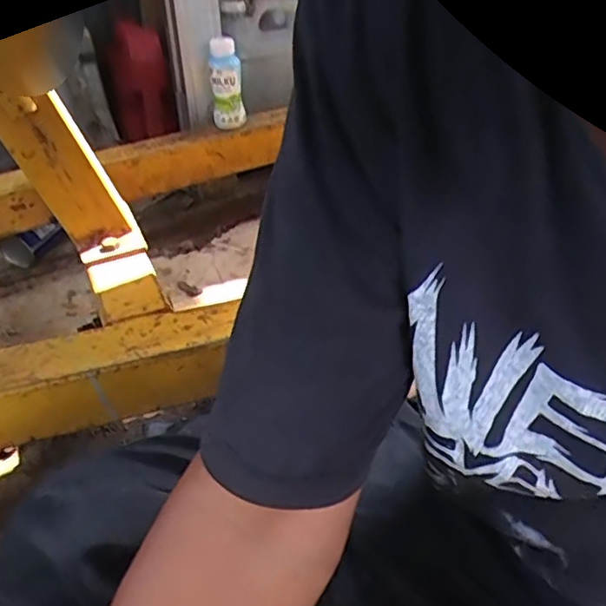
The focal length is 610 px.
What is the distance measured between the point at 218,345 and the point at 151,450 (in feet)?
0.611

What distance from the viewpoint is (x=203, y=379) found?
0.616 m

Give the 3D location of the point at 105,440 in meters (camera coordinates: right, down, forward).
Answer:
(-0.236, 0.165, 0.735)

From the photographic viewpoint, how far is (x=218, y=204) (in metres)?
1.102

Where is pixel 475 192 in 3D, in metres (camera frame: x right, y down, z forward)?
(0.067, -0.043, 0.238)

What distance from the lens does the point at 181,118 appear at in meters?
1.055

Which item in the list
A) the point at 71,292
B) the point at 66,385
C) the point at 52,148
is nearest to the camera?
the point at 66,385

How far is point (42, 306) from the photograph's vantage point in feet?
2.995

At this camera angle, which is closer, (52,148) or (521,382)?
(521,382)

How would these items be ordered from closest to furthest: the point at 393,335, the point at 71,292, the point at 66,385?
1. the point at 393,335
2. the point at 66,385
3. the point at 71,292

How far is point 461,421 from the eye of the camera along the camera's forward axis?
284 mm

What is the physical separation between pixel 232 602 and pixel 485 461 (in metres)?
0.136

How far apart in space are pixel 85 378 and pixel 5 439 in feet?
0.329

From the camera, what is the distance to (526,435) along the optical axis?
28.2cm

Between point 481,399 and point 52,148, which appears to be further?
point 52,148

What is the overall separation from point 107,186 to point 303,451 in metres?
0.545

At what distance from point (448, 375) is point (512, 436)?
0.154 feet

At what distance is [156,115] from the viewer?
3.462 feet

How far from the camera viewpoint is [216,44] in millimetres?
927

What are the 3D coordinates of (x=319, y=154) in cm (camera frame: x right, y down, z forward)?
(0.6, -6.0, 24.8)

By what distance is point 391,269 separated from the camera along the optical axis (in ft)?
0.825

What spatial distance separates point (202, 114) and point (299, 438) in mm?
842

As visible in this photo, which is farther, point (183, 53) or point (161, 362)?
point (183, 53)
